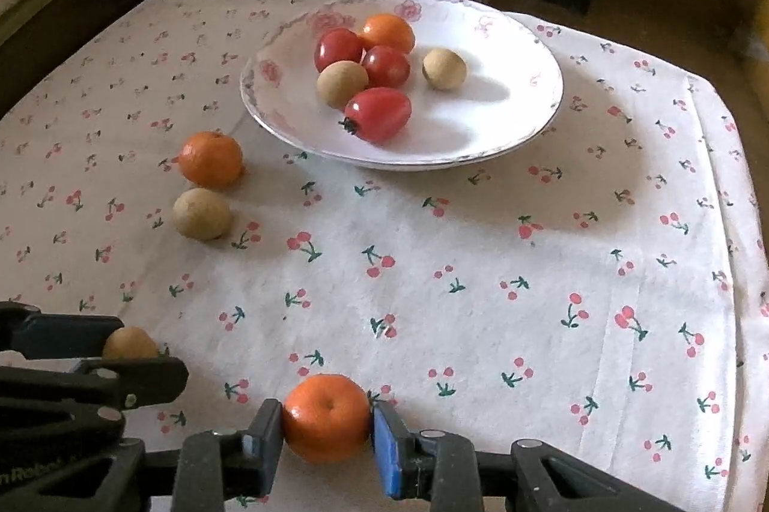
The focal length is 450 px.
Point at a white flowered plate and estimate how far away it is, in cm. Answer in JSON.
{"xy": [509, 95], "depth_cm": 23.1}
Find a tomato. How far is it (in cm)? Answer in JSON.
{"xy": [376, 114], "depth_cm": 21.4}
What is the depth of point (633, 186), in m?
0.204
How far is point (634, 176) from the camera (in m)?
0.207
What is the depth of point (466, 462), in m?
0.083
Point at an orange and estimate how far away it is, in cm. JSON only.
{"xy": [326, 415], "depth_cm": 13.9}
